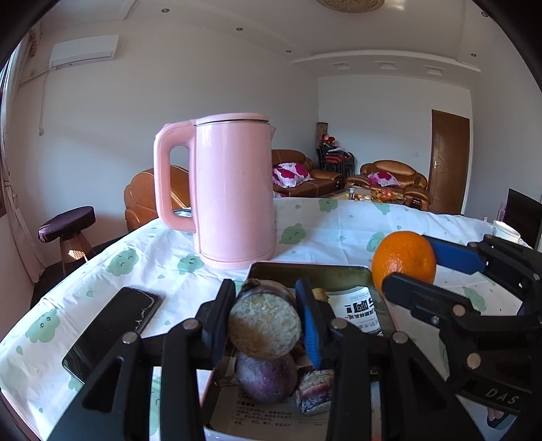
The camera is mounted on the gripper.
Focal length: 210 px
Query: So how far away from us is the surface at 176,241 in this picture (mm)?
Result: 372 millimeters
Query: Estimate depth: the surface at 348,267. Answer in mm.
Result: 234 millimeters
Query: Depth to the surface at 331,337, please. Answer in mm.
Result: 73 millimeters
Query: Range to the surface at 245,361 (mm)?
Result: 124 millimeters
